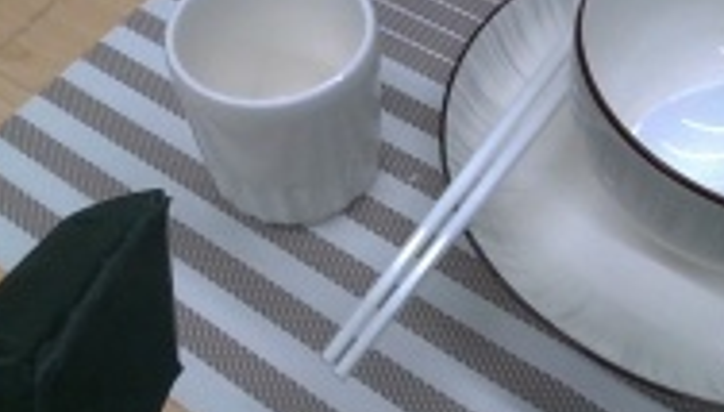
The estimated depth of the chopsticks @ [479, 182] from the camera is 25.3 cm.
The real-world distance between the surface at [568, 329] and the plate @ [537, 256] is approximately 3.3 cm.
The camera is separated from the plate @ [537, 256] by 26.6 cm.
The camera is separated from the surface at [248, 279] by 27.9 cm.
In camera coordinates, the surface at [506, 402] has a depth of 25.1 cm.
